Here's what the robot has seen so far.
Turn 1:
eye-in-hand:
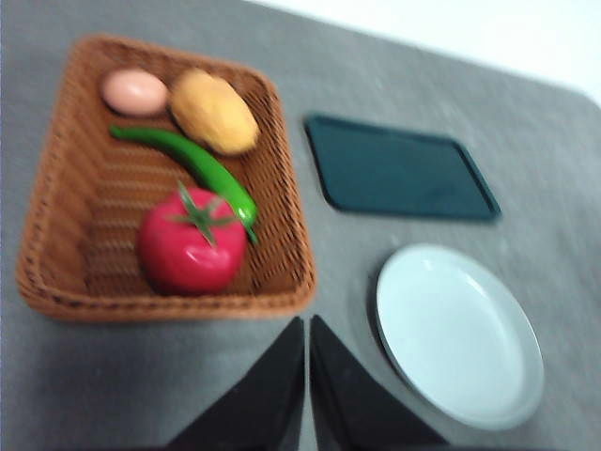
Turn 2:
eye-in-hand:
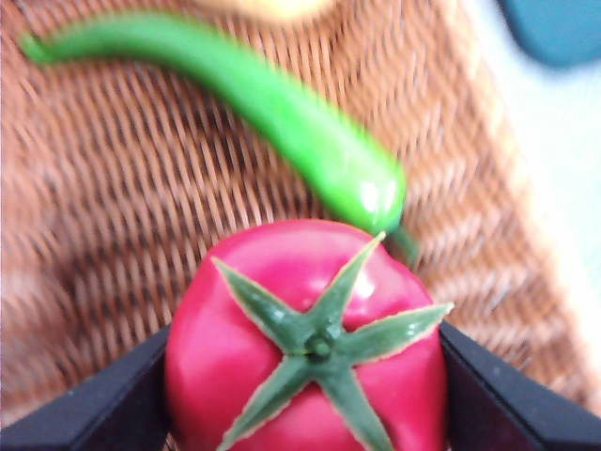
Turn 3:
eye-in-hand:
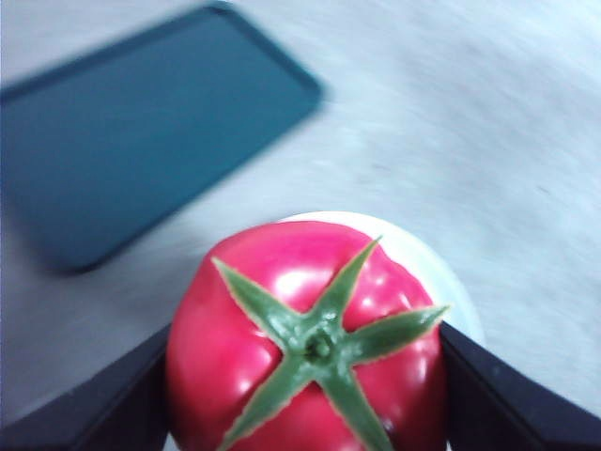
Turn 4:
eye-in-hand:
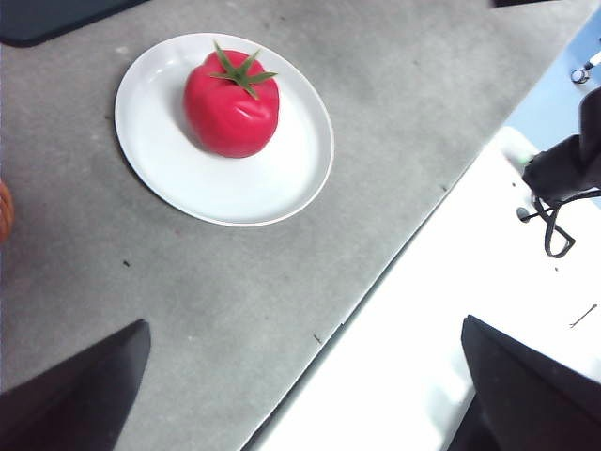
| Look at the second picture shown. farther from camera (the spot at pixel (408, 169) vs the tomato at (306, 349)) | the spot at pixel (408, 169) |
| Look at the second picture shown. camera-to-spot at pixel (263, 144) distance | 184mm |
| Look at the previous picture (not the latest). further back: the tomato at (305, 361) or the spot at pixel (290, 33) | the spot at pixel (290, 33) |
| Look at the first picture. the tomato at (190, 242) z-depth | 287mm |
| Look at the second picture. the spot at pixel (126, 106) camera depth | 183mm |
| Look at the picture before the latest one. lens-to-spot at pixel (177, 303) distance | 278mm |
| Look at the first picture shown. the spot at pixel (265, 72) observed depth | 581mm |
